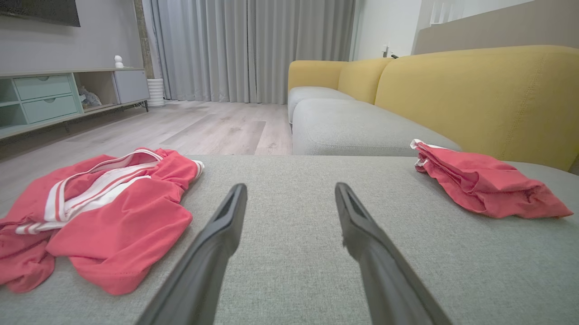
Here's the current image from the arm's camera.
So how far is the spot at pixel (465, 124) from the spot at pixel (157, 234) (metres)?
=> 1.01 m
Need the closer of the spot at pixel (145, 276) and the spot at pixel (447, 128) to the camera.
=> The spot at pixel (145, 276)
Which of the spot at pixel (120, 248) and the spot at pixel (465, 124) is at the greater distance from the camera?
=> The spot at pixel (465, 124)
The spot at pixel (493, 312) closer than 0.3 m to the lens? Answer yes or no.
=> Yes
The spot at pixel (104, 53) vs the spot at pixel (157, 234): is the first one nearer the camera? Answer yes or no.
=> No
